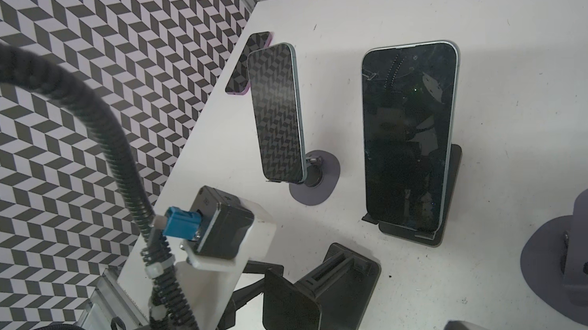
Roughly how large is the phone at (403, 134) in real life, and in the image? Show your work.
Actual size: about 14.4 cm
Edges: (395, 224), (412, 45)
Size in the image = sqrt((412 - 395)^2 + (224 - 45)^2) = 180 px
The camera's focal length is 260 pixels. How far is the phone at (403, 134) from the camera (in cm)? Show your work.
Distance = focal length * actual size / size in the image = 260 * 14.4 / 180 = 20.8 cm
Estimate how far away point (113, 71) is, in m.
0.527
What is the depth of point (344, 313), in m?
0.300
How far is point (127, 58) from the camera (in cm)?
53.9
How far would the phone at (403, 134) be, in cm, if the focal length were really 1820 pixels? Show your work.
Distance = focal length * actual size / size in the image = 1820 * 14.4 / 180 = 145.6 cm
